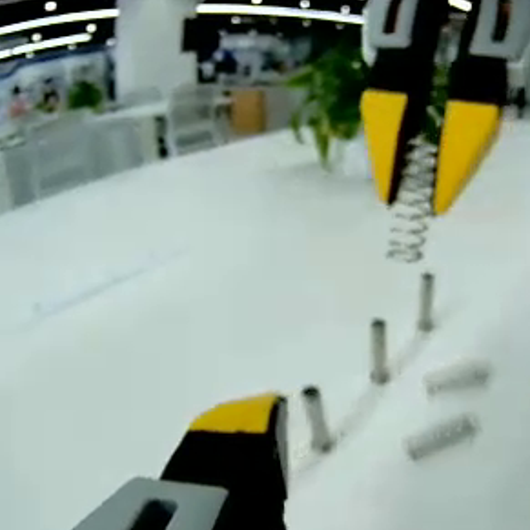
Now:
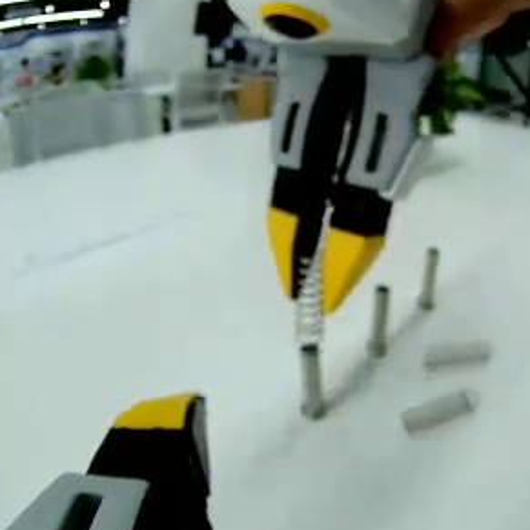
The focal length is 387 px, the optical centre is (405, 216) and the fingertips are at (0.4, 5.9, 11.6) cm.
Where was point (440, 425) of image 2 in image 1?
[443, 450]
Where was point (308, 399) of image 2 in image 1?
[315, 436]
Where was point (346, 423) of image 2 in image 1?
[353, 454]
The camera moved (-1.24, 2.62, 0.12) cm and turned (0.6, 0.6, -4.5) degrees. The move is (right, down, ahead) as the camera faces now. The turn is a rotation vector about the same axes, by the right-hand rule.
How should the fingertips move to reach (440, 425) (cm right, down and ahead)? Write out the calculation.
Match in image 1: (443, 450)
Lens distortion: too large to triangulate
Depth ≈ 22.4 cm
Right of the camera ≈ 2.3 cm
Down from the camera ≈ 13.6 cm
Offset = (right, down, depth) − fingertips = (2.3, 13.6, 22.4) − (0.4, 5.9, 11.6) = (1.9, 7.7, 10.8) cm
Would closing now pinch that exact spot? no
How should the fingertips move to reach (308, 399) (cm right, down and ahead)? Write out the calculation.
Match in image 1: (315, 436)
Lens distortion: too large to triangulate
Depth ≈ 21.2 cm
Right of the camera ≈ -5.9 cm
Down from the camera ≈ 11.2 cm
Offset = (right, down, depth) − fingertips = (-5.9, 11.2, 21.2) − (0.4, 5.9, 11.6) = (-6.3, 5.3, 9.6) cm
Would closing now pinch that exact spot? no
